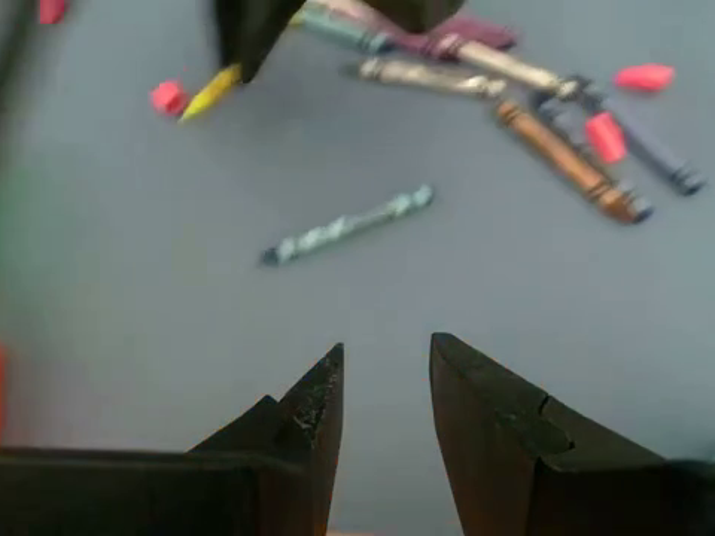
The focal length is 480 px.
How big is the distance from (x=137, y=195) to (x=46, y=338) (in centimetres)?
8.0

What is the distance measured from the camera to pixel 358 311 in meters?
0.219

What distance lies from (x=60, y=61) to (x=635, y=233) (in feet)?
1.082

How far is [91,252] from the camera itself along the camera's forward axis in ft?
0.732

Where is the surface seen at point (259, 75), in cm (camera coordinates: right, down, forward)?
(-5.7, -11.1, 27.6)

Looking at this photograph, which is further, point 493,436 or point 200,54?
point 200,54

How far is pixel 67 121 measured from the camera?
10.06 inches

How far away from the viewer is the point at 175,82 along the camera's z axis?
0.270 metres

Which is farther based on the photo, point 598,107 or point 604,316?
point 598,107

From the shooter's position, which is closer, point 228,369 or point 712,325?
point 228,369

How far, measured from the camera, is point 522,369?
212 millimetres

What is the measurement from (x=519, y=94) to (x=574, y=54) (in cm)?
5.0

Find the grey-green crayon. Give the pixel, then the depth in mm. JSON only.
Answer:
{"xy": [346, 225], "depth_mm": 237}

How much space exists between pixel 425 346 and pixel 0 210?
0.218 m

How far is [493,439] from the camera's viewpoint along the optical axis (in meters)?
0.072

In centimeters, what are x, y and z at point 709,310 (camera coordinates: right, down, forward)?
(16.1, 2.0, 22.8)

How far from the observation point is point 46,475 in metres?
0.034

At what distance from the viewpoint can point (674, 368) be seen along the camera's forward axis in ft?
0.708
